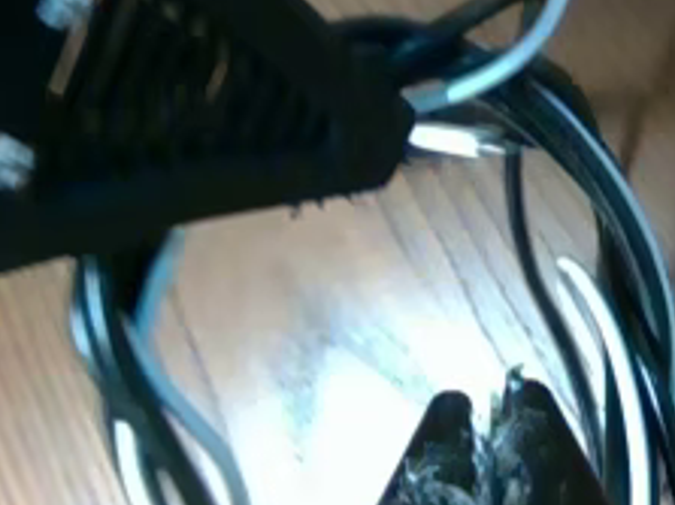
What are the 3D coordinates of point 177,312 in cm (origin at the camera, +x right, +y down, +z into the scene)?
(-4.9, 1.8, 32.4)

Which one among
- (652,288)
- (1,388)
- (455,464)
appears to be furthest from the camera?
(1,388)

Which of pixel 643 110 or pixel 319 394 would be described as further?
pixel 319 394

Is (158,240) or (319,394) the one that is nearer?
(158,240)

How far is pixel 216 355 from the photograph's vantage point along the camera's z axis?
1.031ft

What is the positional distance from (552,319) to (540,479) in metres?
0.183

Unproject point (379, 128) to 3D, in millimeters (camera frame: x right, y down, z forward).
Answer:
(7, -19, 152)

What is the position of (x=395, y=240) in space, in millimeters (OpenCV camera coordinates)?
(17, -4, 287)

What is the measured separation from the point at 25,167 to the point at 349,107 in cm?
4.8

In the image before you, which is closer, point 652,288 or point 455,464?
point 455,464

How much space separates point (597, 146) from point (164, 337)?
190 mm

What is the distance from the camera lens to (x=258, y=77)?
137mm

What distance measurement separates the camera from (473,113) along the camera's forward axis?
16.5cm

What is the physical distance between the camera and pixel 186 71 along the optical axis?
129mm

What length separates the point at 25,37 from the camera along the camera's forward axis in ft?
0.363

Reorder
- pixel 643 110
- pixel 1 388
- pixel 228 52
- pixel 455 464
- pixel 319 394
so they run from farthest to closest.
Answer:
pixel 1 388 > pixel 319 394 > pixel 643 110 > pixel 228 52 > pixel 455 464

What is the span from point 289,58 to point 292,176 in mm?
19

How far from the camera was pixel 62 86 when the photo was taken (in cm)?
11.8

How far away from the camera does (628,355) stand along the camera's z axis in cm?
16.8

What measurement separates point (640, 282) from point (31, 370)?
240 millimetres

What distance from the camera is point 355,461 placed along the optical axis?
0.937 feet

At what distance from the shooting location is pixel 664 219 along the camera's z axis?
0.247m

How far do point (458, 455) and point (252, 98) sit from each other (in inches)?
2.68
